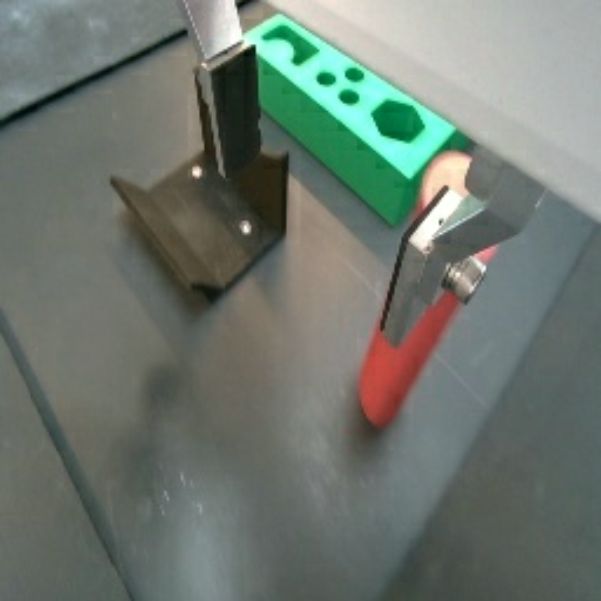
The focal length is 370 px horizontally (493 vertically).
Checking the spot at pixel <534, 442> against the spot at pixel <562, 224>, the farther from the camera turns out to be the spot at pixel <562, 224>.
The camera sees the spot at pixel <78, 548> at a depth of 21.8 centimeters.
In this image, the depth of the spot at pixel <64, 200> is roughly 35.7 centimeters.
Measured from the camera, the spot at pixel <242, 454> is 26.4 centimeters away.
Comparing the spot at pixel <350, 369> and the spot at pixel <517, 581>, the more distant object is the spot at pixel <350, 369>.
